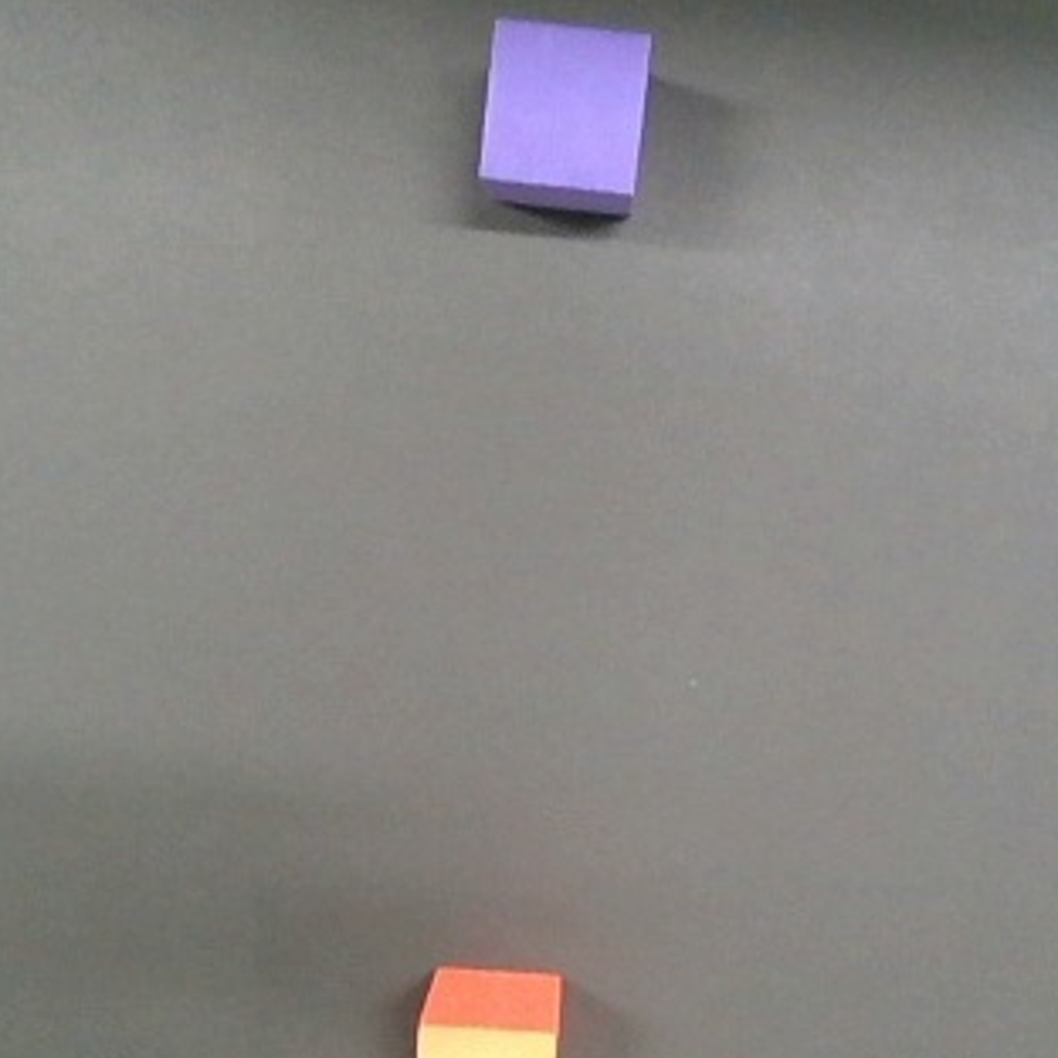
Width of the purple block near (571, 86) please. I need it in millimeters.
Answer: 62 mm
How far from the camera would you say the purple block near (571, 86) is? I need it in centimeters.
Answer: 50.3 cm
